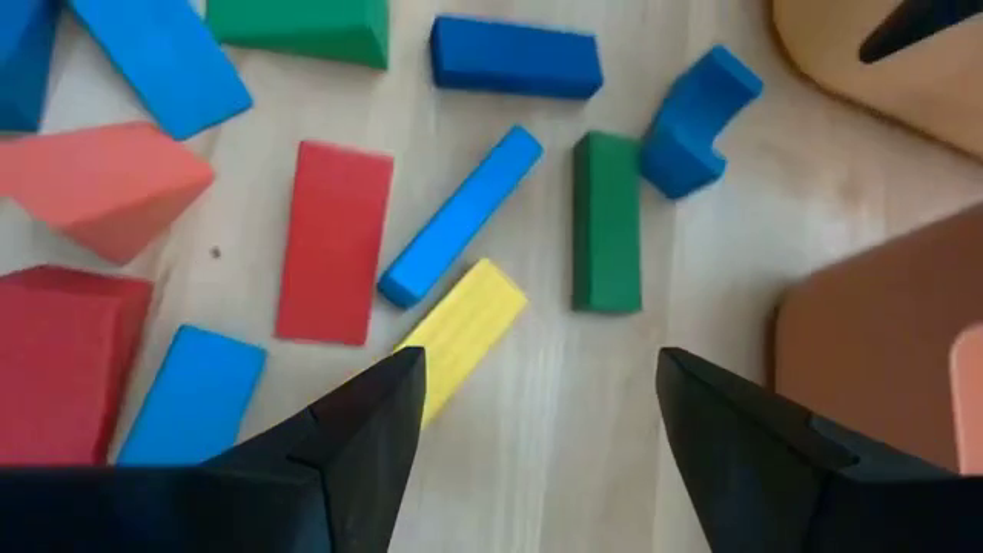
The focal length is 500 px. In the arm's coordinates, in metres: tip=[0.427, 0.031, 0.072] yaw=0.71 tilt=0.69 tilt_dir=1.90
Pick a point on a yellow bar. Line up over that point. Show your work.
Yellow bar: pixel (466, 334)
Going straight down, the gripper lands at: (472, 381)
Offset right in the image ≈ -0.003 m
Offset up in the image ≈ 0.015 m
Image right, in the arm's axes = (cos(yaw), sin(yaw)) = (cos(0.71), sin(0.71)) = (0.758, 0.652)
Image up, in the arm's axes = (-sin(yaw), cos(yaw)) = (-0.652, 0.758)
Move = offset right × image right + offset up × image up = -0.003 × (0.758, 0.652) + 0.015 × (-0.652, 0.758) = (-0.012, 0.009) m
Target = tip + move = (0.427, 0.031) + (-0.012, 0.009) = (0.415, 0.040) m
Length of the move = √((-0.012)² + 0.009²) = 0.015 m
Lined up already (within 0.02 m)? 0.015 < 0.02, so yes
